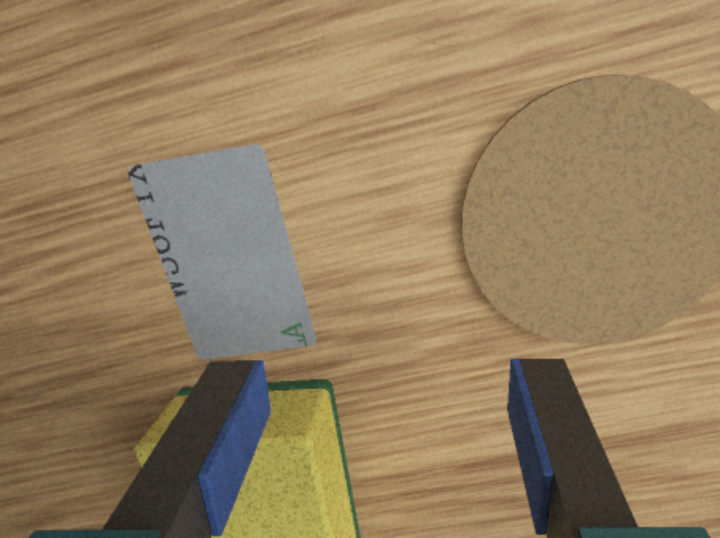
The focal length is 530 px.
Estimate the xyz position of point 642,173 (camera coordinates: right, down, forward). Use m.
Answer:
(0.101, -0.034, 0.177)

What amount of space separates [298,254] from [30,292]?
11.7 cm

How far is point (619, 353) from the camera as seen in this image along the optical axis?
0.209 m

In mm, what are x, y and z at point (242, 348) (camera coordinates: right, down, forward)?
(-50, 34, 234)

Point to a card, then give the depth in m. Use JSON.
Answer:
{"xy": [226, 251], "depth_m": 0.217}

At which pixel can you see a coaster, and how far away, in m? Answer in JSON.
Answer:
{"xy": [604, 208], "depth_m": 0.184}

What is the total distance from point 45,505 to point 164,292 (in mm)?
148

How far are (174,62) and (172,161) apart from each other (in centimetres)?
3.5

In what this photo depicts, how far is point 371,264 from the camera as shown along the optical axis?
0.211 metres

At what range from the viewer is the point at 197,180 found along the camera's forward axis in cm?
20.7

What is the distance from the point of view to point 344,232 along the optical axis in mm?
207

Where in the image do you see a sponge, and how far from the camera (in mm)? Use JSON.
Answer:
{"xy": [282, 524], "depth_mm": 215}

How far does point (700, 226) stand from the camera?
18.1cm

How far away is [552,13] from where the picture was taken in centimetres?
16.7

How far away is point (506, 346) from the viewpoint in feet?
0.708

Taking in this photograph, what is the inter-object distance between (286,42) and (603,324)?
0.159m

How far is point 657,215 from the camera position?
7.16 inches
